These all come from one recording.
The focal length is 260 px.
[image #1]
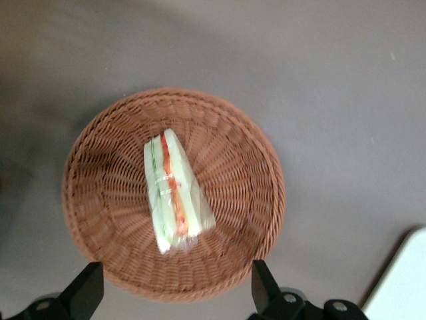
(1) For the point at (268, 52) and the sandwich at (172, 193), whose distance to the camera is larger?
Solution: The point at (268, 52)
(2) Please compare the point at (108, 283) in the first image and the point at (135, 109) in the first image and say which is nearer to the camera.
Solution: The point at (135, 109) in the first image
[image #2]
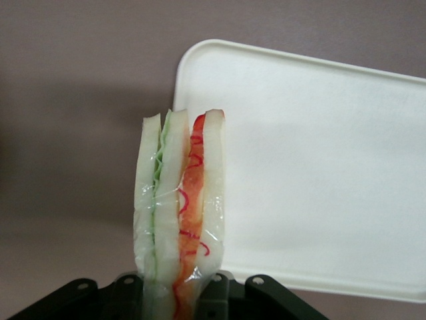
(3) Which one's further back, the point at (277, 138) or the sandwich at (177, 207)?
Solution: The point at (277, 138)
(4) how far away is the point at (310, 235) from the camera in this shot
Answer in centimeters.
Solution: 31.1 cm
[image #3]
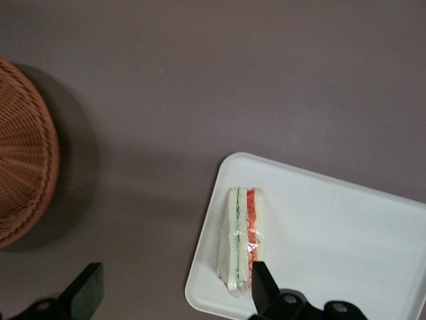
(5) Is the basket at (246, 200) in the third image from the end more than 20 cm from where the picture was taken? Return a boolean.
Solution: True
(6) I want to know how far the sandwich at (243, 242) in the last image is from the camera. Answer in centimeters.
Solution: 35.1 cm
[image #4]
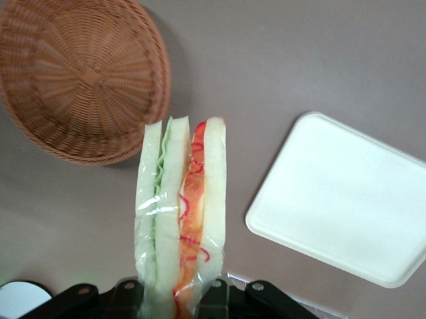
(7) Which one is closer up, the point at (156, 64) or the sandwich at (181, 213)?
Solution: The sandwich at (181, 213)
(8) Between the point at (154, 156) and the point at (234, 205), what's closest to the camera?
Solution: The point at (154, 156)
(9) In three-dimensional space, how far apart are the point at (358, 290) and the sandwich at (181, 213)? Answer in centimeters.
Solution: 61.5 cm
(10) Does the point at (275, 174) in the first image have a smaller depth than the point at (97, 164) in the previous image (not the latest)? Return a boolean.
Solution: True
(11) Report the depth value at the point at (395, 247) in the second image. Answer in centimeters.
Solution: 32.0 cm
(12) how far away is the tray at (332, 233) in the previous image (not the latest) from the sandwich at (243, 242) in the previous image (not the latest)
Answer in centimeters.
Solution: 16.0 cm
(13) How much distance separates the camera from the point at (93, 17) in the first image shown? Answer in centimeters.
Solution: 34.5 cm
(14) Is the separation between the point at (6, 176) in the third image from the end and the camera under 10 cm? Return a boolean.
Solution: False
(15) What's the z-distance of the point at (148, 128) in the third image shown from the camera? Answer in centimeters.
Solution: 39.8 cm
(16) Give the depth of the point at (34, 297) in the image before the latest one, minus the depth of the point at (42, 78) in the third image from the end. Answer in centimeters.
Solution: 16.6 cm
